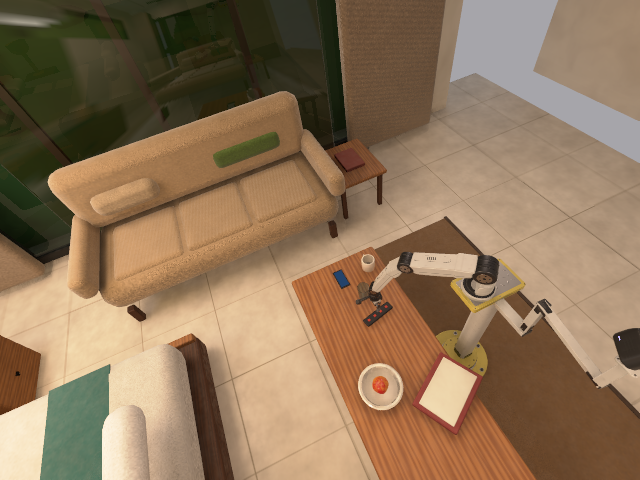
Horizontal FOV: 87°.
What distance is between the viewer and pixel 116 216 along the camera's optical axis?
2.676 meters

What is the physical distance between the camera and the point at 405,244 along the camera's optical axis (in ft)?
9.355

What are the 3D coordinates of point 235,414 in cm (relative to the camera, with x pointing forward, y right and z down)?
(221.2, -55.9, 115.4)

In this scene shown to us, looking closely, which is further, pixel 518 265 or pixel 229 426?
pixel 518 265

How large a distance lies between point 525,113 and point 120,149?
4.062 m

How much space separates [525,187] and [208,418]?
3.187 metres

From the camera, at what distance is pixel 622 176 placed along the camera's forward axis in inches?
118.44

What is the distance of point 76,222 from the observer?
256.8 cm

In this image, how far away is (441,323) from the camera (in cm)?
238.3

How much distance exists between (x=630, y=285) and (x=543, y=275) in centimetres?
54.8

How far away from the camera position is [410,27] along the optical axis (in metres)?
2.894

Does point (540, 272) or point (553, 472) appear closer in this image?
point (553, 472)

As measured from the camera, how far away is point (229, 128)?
2552 millimetres

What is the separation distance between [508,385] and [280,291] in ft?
5.615

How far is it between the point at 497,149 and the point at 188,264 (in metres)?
3.178

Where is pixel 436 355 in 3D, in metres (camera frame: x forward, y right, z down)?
(1.825, 0.636, 0.630)

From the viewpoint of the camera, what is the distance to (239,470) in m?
2.013

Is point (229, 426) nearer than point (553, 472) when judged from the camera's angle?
No

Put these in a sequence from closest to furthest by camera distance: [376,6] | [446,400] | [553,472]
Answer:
[446,400]
[553,472]
[376,6]

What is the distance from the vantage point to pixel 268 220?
2595 millimetres

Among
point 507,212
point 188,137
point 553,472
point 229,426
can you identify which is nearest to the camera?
point 553,472

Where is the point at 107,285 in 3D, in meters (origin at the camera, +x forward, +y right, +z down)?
(2.414, -1.534, 0.328)

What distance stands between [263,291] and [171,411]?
1.139 meters
